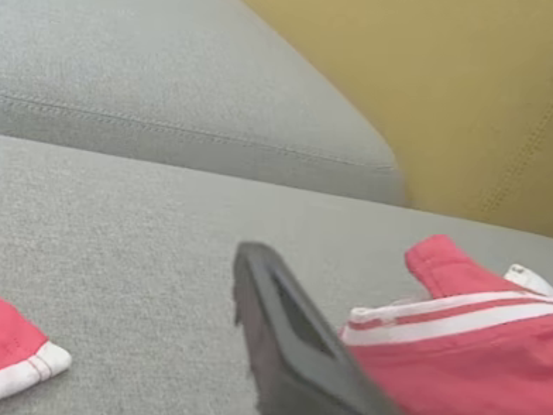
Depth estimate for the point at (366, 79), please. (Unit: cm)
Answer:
I'd estimate 95.6 cm.
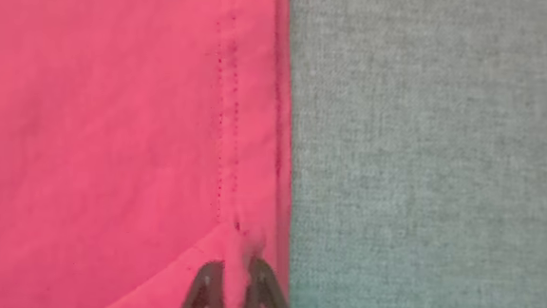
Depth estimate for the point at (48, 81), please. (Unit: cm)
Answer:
I'd estimate 14.4 cm.
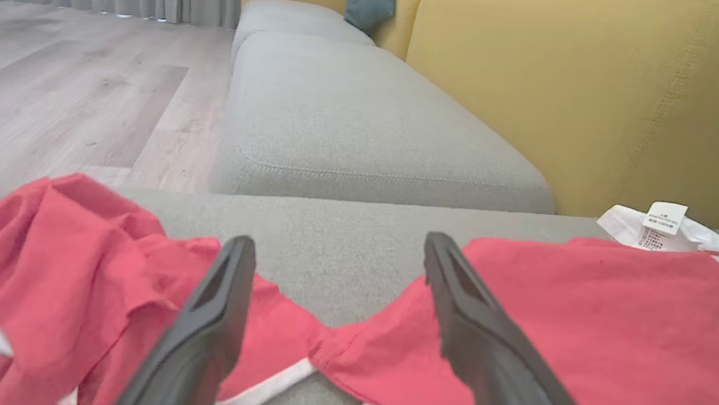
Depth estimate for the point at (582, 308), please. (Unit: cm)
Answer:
I'd estimate 30.7 cm.
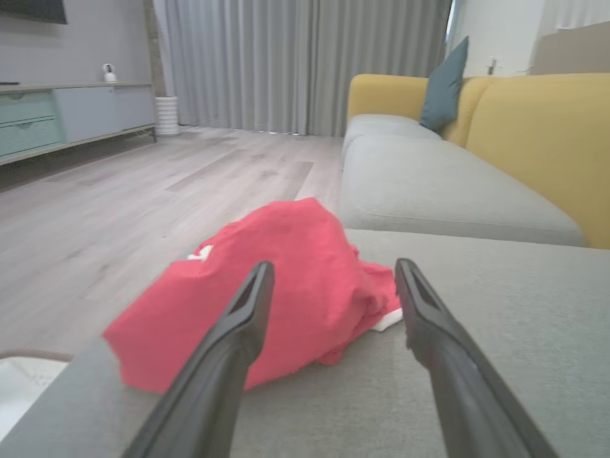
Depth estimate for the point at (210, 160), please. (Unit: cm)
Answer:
I'd estimate 242.5 cm.
